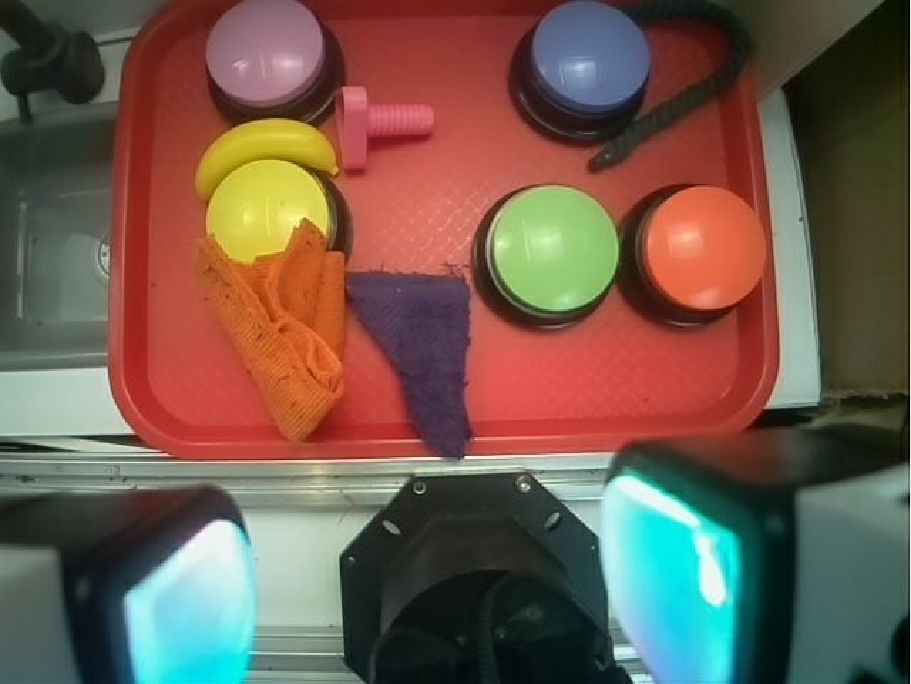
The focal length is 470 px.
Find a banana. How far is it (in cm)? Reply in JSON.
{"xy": [264, 147], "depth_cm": 26.4}
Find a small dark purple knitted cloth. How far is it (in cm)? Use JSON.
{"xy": [420, 342], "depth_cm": 27.4}
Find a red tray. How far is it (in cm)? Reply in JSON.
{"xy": [627, 399], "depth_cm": 29.2}
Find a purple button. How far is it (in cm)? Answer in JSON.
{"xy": [580, 59], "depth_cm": 26.1}
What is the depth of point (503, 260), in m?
0.26
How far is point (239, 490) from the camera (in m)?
0.28
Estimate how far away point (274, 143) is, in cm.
26.3
